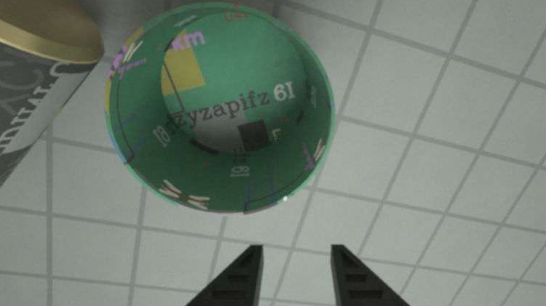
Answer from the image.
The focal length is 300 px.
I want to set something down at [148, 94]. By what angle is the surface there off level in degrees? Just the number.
88
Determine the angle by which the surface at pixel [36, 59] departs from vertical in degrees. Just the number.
41
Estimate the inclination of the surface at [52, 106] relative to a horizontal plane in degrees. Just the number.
81
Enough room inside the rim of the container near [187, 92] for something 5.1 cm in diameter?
Yep.
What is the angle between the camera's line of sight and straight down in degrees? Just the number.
26
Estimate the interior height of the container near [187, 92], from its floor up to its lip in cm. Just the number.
6.1
